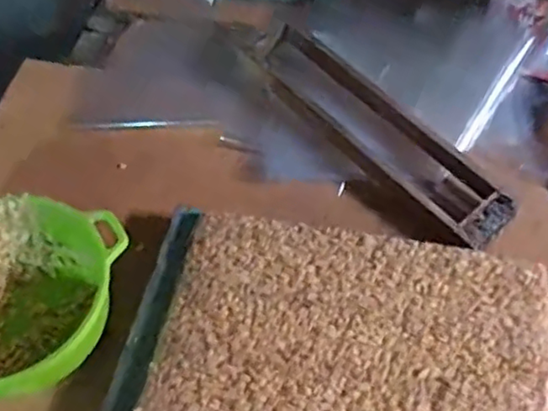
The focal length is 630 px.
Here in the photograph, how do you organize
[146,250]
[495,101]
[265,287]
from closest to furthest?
[265,287] < [146,250] < [495,101]

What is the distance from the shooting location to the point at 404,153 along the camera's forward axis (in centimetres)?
79.5

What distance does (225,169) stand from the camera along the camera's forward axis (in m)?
0.796

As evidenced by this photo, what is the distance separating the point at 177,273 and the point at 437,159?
0.357m

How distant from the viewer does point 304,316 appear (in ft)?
1.995

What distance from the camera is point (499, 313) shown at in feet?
1.988

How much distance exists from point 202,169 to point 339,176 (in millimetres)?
173

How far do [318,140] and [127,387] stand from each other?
39.0 cm

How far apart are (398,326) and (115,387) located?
280 mm

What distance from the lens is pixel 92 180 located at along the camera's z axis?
2.560 ft

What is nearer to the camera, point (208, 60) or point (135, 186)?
point (135, 186)

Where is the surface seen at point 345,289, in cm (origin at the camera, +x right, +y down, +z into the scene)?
(7.3, 8.5, 62.6)

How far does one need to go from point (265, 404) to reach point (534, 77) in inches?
22.27

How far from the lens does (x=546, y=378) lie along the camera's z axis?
0.567 m

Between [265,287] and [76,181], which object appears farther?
[76,181]

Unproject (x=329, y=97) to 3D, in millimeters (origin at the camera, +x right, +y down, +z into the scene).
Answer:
(75, -144, 846)

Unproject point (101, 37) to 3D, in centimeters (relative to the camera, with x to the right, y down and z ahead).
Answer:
(-26.6, -25.8, 98.9)

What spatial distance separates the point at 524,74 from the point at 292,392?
53.7 centimetres

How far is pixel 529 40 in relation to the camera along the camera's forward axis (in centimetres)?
80.1

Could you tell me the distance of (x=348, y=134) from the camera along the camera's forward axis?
81.4 cm

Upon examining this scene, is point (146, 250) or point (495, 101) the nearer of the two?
point (146, 250)

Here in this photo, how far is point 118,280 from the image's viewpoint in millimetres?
721

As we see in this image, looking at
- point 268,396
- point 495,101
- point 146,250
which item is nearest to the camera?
point 268,396
